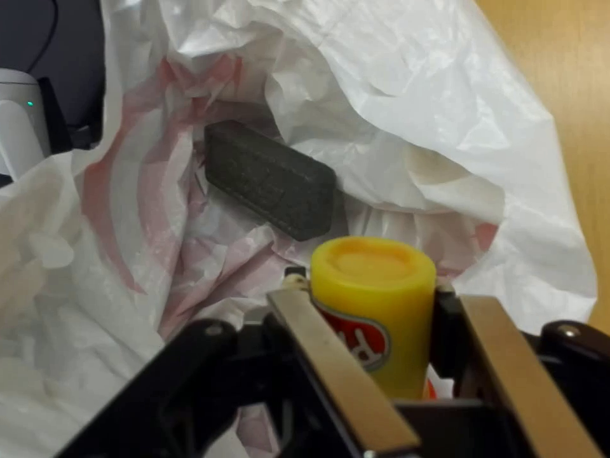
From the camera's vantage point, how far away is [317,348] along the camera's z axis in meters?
0.102

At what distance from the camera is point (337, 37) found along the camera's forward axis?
23.5 cm

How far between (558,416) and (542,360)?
2.6 cm

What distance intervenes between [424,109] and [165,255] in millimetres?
225

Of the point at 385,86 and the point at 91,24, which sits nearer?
the point at 385,86

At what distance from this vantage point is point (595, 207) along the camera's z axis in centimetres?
29.3

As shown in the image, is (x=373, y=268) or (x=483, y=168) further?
(x=483, y=168)

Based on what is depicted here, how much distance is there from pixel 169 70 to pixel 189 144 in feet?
0.204

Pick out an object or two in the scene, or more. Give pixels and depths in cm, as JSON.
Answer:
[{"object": "dark grey block", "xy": [269, 180], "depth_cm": 33.0}, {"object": "small yellow canister", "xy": [377, 318], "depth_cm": 13.3}]

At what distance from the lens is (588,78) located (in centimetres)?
31.0

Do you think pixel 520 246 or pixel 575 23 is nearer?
pixel 520 246

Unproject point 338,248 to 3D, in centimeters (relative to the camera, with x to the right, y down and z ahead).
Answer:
(1.1, 0.6, 15.6)

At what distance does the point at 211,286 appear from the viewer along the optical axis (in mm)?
357

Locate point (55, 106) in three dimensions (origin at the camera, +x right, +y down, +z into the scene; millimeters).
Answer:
(-216, -106, 390)

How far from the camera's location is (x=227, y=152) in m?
0.357

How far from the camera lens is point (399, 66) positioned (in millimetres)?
222

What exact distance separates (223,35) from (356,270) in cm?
22.3

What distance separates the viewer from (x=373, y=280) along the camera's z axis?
0.136 meters
